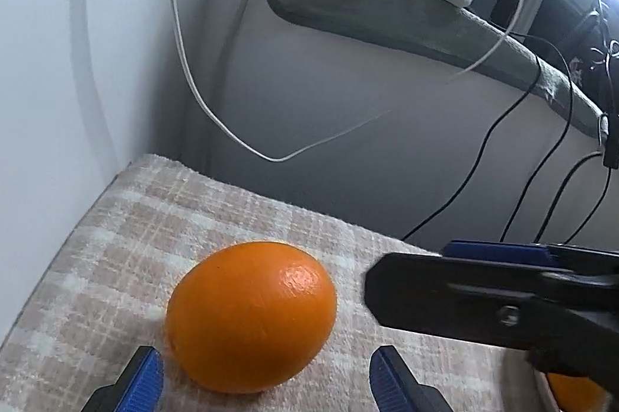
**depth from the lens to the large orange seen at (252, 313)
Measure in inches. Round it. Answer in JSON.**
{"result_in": 5}

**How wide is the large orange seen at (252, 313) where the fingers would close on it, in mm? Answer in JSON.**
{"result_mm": 72}

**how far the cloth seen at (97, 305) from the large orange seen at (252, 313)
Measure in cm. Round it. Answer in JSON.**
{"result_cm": 9}

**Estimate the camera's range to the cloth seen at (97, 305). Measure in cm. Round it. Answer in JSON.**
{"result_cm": 17}

